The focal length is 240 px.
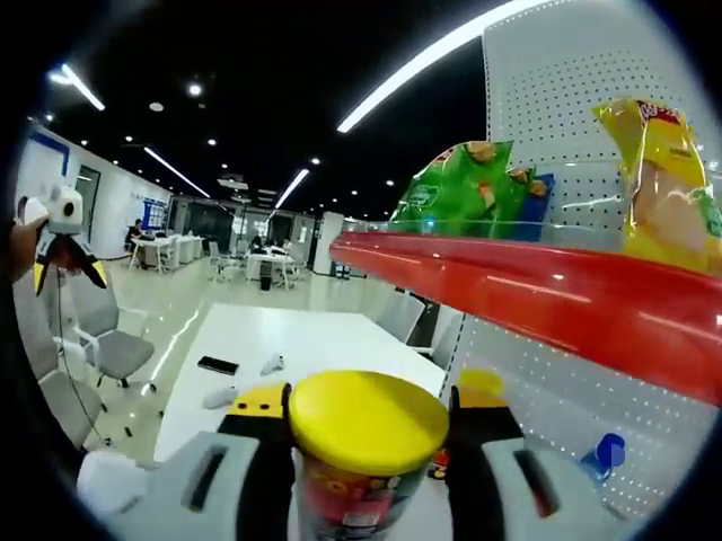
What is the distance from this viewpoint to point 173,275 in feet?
14.271

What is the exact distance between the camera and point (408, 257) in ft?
0.500

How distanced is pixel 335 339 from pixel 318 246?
19.473 feet

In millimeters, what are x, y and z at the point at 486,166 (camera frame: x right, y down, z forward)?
(137, -126, 242)

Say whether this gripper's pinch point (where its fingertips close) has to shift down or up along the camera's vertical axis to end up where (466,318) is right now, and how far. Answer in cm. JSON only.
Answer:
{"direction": "down", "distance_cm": 4.2}

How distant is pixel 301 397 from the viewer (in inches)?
3.33

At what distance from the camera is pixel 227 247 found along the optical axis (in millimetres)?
6375

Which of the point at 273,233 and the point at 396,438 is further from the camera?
the point at 273,233

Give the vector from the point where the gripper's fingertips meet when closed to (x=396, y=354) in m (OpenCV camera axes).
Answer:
(0.122, 0.399, 1.113)

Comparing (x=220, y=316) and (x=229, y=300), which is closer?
(x=220, y=316)

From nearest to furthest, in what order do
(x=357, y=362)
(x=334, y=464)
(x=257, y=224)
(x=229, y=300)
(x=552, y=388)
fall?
(x=334, y=464), (x=552, y=388), (x=357, y=362), (x=229, y=300), (x=257, y=224)

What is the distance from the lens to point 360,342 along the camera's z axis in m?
1.339

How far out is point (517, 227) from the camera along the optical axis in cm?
29.0

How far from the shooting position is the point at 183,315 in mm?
2669

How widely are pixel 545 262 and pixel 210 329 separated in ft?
4.388

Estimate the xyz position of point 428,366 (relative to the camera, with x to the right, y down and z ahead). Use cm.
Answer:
(28.7, 49.1, 112.9)

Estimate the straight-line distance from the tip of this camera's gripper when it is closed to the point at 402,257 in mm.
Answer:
72

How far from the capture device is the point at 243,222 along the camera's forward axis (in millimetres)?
6416

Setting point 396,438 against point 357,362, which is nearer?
point 396,438

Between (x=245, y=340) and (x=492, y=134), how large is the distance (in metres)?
1.255

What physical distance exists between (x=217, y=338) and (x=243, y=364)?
0.274 metres

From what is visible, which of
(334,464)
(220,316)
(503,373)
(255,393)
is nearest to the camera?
(334,464)

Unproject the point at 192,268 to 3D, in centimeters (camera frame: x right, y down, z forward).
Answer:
(-522.0, -7.1, 547.7)

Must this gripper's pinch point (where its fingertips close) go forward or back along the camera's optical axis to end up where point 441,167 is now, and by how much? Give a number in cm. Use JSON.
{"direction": "forward", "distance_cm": 11.3}

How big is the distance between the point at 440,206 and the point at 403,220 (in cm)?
4.0

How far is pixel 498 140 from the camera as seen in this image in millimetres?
409

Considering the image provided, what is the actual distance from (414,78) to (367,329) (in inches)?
72.45
